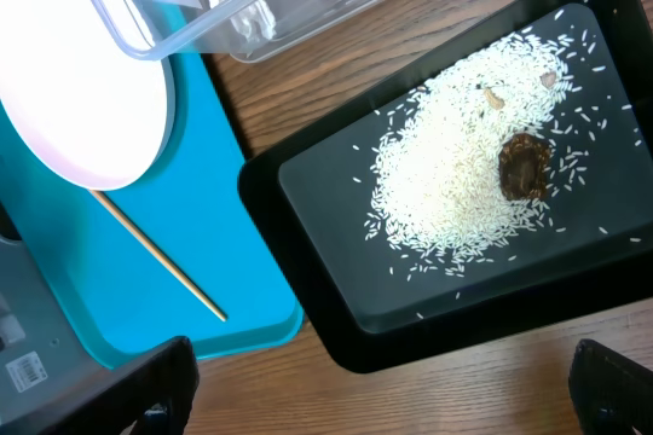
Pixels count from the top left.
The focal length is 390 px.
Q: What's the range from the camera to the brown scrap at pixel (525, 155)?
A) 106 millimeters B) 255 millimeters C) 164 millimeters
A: B
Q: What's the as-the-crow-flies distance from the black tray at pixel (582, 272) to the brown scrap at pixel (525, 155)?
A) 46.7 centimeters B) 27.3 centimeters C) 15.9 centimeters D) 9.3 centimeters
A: D
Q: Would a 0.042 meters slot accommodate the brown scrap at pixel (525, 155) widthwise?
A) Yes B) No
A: A
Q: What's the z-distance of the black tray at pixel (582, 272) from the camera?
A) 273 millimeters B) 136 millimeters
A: A
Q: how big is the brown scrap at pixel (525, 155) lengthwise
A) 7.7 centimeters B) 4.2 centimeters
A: B
